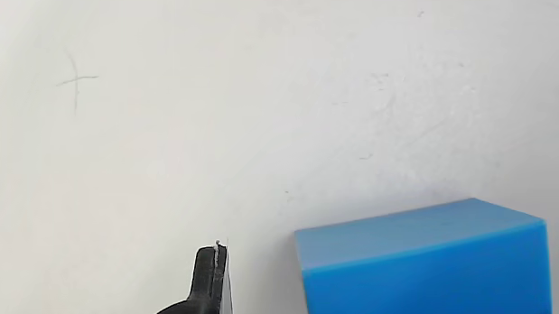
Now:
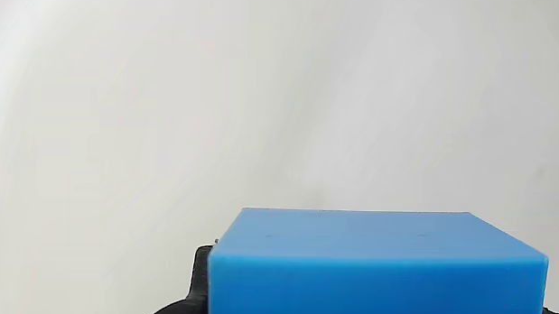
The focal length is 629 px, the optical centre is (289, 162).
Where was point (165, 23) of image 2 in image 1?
out of view
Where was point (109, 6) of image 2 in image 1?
out of view
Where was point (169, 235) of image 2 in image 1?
[148, 97]
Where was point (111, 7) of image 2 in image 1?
out of view
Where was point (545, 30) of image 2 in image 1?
out of view
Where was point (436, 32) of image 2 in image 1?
out of view
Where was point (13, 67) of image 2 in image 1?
out of view
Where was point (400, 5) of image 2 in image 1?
out of view
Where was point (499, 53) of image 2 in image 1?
out of view
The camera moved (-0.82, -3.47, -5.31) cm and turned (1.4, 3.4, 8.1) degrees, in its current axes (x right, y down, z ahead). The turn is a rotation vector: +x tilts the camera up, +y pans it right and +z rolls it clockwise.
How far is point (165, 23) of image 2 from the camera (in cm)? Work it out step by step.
In image 1: out of view, so can't triangulate
Depth by eye ≈ 22.3 cm
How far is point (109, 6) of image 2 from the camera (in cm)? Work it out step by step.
In image 1: out of view, so can't triangulate
Depth by eye ≈ 22.1 cm
